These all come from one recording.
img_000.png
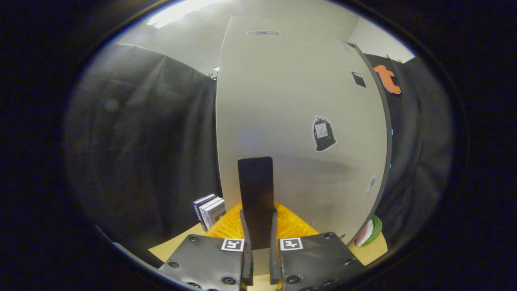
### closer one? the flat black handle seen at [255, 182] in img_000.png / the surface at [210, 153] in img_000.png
the flat black handle seen at [255, 182] in img_000.png

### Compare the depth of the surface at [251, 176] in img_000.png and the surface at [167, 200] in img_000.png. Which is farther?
the surface at [167, 200] in img_000.png

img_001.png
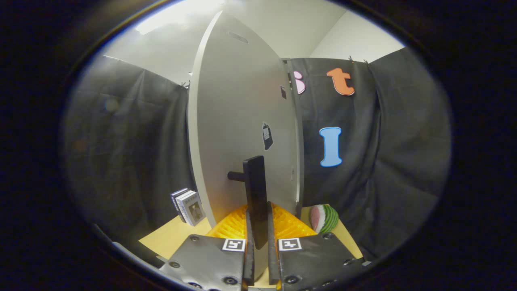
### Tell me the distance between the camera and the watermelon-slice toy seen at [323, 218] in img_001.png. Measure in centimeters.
around 53.9 cm

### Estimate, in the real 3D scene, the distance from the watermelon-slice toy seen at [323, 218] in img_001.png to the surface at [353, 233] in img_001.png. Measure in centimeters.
around 79.7 cm

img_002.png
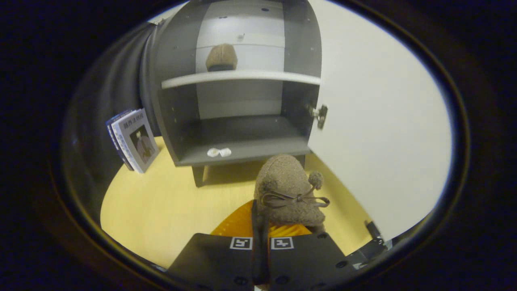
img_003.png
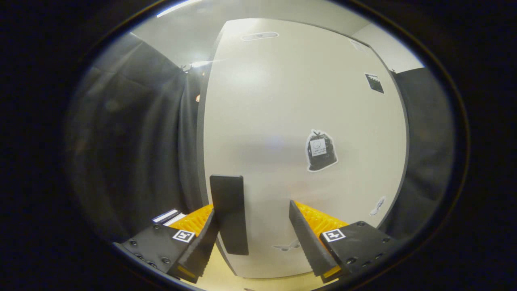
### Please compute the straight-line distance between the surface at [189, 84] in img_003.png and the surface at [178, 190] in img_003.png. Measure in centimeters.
around 72.8 cm

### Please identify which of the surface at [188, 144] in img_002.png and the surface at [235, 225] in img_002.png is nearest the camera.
the surface at [235, 225] in img_002.png

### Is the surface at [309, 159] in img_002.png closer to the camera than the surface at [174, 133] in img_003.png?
yes

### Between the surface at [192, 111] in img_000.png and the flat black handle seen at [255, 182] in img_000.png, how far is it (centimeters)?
around 84.8 cm

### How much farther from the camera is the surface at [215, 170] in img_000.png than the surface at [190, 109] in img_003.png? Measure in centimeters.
29.8 cm

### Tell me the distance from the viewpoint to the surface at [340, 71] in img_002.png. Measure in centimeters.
around 17.5 cm

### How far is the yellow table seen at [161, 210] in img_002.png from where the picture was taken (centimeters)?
around 24.7 cm

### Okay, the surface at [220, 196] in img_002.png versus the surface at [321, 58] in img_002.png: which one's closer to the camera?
the surface at [321, 58] in img_002.png

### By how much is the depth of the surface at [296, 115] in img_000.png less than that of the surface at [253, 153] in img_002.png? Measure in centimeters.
14.3 cm

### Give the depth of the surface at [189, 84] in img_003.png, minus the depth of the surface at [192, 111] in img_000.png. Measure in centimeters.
-12.1 cm

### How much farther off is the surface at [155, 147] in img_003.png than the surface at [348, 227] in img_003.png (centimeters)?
around 41.9 cm

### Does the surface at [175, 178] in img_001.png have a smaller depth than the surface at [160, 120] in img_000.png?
no

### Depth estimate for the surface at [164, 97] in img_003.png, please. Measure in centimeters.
around 49.7 cm

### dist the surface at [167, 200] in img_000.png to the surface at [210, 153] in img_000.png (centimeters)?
around 48.7 cm

